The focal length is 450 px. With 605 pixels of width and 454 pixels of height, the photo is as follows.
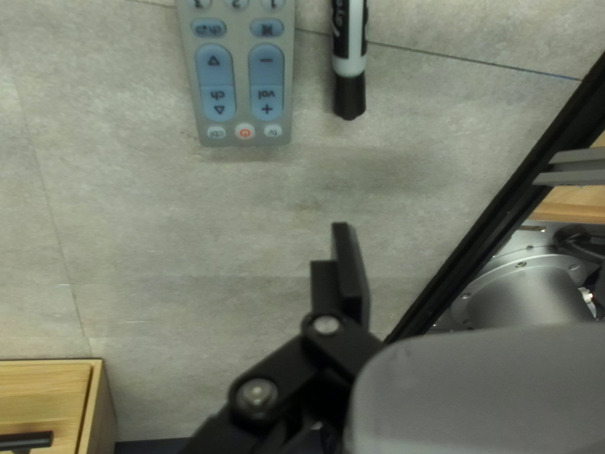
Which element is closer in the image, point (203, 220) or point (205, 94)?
point (205, 94)

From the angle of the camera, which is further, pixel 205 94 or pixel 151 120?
pixel 151 120

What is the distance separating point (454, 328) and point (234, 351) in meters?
0.223

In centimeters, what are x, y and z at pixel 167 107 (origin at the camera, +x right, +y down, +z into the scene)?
(-7.0, -6.2, 23.8)

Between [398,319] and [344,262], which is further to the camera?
[398,319]

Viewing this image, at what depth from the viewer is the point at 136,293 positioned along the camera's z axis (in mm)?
365

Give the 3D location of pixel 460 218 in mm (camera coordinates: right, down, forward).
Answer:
(118, -6, 335)

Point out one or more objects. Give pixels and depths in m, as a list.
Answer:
- black-and-white marker (350,88): 0.222 m
- grey remote (241,130): 0.229 m
- tabletop (144,244): 0.320 m

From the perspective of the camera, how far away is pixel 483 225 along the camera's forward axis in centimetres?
33.6

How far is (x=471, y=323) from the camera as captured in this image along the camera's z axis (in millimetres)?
424

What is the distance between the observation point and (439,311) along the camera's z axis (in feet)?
1.378

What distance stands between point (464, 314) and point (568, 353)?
37.2cm

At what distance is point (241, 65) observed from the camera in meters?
0.200

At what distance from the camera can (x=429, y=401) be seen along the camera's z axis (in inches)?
2.76

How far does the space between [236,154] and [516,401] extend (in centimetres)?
22.2

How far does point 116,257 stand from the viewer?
328 millimetres

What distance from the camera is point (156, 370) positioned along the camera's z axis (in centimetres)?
47.7

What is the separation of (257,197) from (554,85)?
18.7cm
